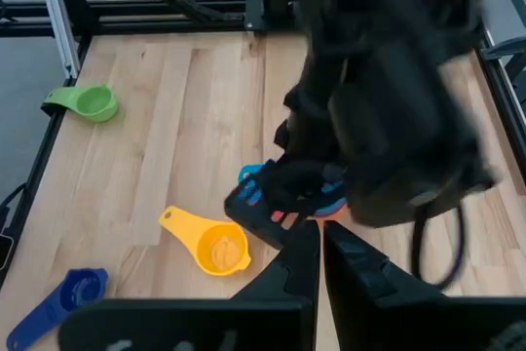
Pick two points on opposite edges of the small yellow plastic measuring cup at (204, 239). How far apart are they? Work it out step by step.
Physical size ~ 5.4 cm
Opposite edges: (190, 253), (223, 222)
Size in pixels = sqrt((223 - 190)**2 + (253 - 222)**2) = 45 px
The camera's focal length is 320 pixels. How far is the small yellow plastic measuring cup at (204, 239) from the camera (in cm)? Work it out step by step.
Depth = focal length * physical size / size in pixels = 320 * 5.4 / 45 = 38.4 cm
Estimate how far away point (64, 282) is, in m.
0.39
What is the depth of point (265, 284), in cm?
6.3
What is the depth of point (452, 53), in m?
0.15
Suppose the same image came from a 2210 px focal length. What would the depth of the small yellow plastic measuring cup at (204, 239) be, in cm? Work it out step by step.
Depth = focal length * physical size / size in pixels = 2210 * 5.4 / 45 = 265.2 cm
